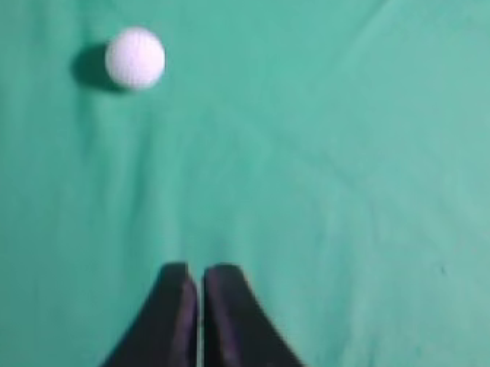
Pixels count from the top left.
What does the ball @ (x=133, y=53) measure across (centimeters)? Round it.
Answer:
4 cm.
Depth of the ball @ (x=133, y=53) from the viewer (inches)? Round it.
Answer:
19 in.
